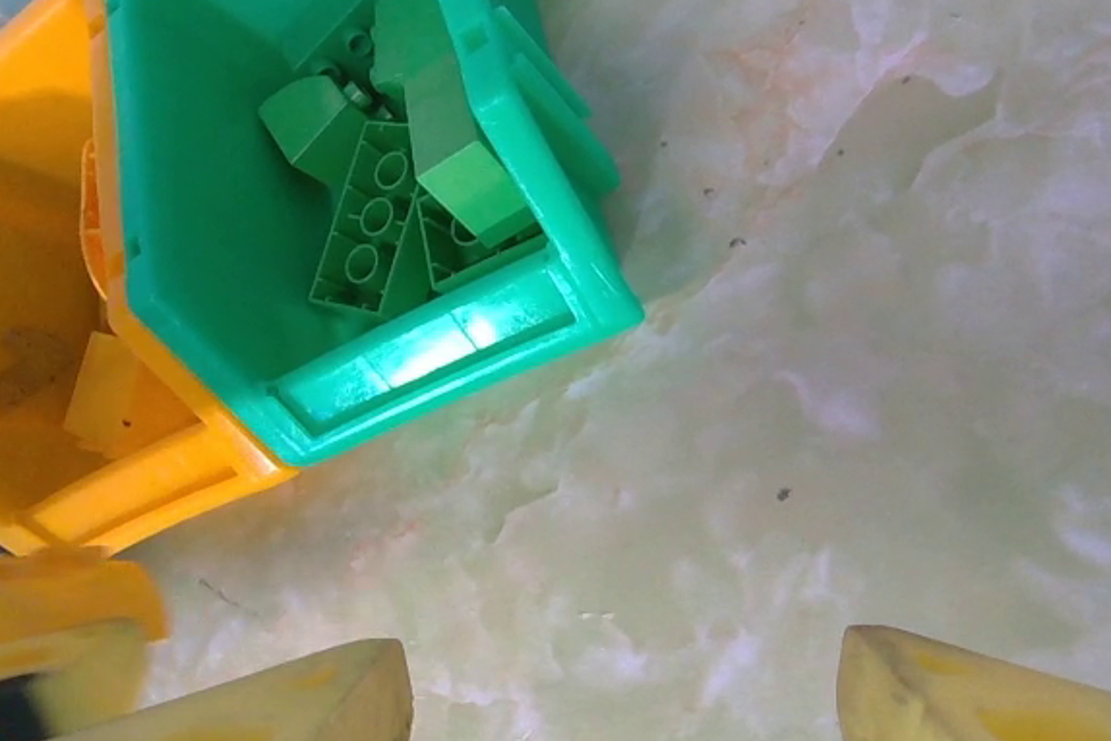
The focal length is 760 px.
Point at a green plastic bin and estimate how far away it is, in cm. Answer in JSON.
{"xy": [237, 4], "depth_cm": 25.1}
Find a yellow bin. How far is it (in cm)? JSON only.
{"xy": [111, 445], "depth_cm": 26.6}
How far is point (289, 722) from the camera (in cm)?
7.0
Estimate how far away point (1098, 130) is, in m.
0.182
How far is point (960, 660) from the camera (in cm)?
7.9
